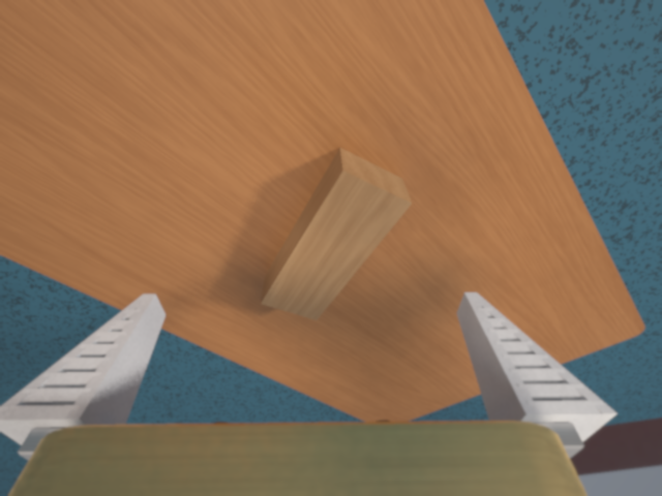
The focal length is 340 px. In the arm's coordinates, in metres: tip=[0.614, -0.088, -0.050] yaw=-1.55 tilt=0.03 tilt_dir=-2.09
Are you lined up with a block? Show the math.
Block: pixel (334, 235)
Going straight down, the gripper lands at: (312, 225)
Gap right in the image ≈ 0.010 m
Gap up in the image ≈ -0.006 m
Image right, in the arm's axes = (cos(yaw), sin(yaw)) = (cos(-1.55), sin(-1.55)) = (0.021, -1.000)
Image up, in the arm's axes = (-sin(yaw), cos(yaw)) = (1.000, 0.021)
Move = gap right · image right + gap up · image up = 0.010 · (0.021, -1.000) + (-0.006) · (1.000, 0.021) = (-0.006, -0.010) m
New position = tip + move = (0.614, -0.088) + (-0.006, -0.010) = (0.608, -0.098) m
Length of the move = √((-0.006)² + (-0.010)²) = 0.012 m
Lined up (within 0.02 m)? 0.012 < 0.02, so yes
